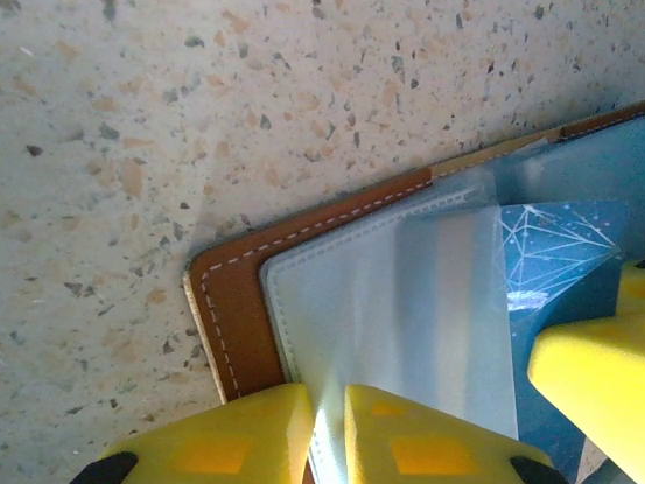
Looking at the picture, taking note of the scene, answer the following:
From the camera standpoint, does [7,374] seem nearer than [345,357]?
Yes

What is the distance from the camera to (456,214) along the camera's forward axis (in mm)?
100

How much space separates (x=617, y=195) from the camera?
5.21 inches

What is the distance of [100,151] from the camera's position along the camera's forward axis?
66mm

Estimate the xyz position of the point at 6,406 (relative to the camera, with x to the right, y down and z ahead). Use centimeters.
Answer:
(-4.7, 2.4, 6.6)

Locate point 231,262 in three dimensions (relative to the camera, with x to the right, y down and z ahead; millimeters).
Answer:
(-16, 4, 79)

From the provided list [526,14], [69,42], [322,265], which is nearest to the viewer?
[69,42]

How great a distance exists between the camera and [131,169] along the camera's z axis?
69mm

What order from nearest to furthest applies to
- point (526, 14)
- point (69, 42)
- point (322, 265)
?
point (69, 42), point (322, 265), point (526, 14)

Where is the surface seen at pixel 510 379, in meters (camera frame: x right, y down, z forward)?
(0.049, 0.036, 0.118)

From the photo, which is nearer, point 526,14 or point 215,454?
point 215,454

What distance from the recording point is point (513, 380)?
11.9cm

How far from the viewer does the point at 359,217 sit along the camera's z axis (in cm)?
9.3

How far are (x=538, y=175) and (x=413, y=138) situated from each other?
0.038 m

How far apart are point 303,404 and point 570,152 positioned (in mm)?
94

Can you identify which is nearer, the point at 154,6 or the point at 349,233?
the point at 154,6

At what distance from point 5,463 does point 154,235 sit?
41 millimetres

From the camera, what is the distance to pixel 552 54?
0.123m

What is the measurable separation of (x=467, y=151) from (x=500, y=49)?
26mm

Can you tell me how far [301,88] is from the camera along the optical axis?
0.082 meters

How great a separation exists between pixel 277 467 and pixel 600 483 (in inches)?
9.96

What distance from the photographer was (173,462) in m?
0.063

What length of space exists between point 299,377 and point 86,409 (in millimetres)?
38
